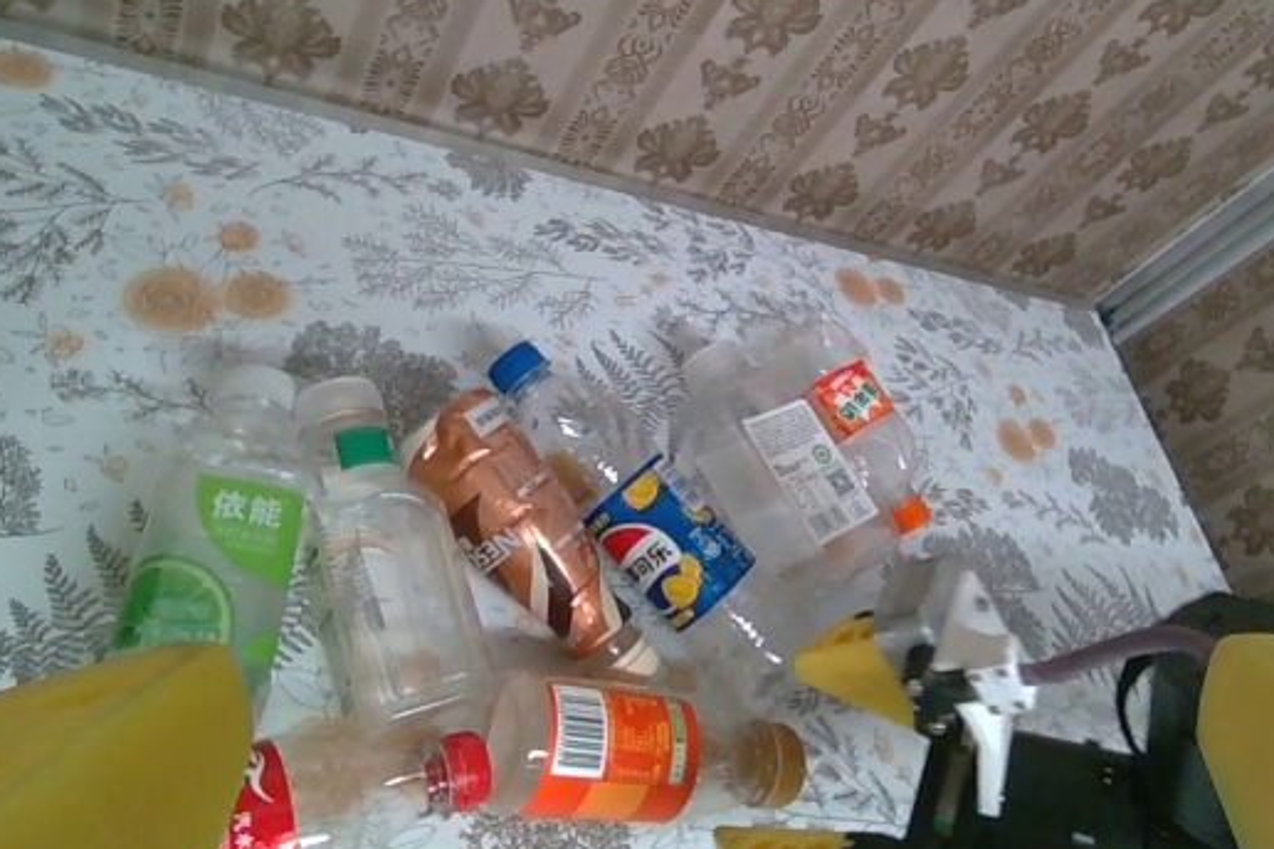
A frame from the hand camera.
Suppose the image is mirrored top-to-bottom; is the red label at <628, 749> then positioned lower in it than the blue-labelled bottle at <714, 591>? no
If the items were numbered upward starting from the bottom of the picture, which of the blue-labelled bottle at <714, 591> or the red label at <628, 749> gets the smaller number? the red label
